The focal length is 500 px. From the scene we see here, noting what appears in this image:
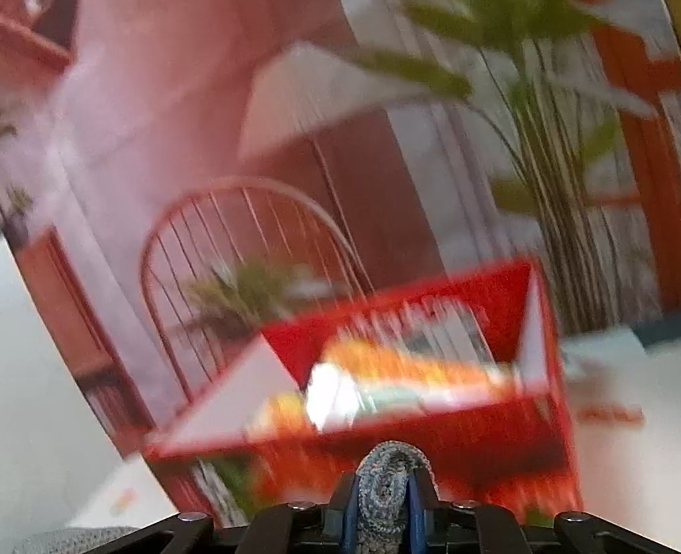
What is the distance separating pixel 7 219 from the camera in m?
0.92

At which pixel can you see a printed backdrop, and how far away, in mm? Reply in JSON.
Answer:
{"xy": [340, 130], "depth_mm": 661}

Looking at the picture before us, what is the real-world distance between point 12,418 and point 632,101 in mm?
1443

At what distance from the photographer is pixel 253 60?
2.168ft

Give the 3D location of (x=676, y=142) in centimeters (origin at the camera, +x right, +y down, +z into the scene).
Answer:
(41.3, -19.1, 51.3)

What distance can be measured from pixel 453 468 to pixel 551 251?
0.45 meters

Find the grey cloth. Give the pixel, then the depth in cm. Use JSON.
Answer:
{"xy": [384, 486], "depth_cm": 11.4}

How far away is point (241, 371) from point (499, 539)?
0.45m

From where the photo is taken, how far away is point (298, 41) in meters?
0.63

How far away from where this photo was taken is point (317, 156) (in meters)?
0.68

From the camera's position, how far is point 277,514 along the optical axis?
86mm

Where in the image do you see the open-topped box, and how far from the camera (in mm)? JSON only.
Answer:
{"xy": [474, 432], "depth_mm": 250}

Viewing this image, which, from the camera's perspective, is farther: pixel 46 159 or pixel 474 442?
pixel 46 159

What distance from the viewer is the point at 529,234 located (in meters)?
0.63

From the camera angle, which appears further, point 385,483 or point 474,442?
point 474,442

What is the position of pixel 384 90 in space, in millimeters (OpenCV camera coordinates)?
(52, -246, 626)

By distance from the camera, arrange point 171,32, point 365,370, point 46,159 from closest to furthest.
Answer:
point 365,370
point 171,32
point 46,159

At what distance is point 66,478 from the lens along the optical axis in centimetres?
112.0

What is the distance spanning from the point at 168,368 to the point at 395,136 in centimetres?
59.4

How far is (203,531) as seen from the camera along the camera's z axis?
79 millimetres
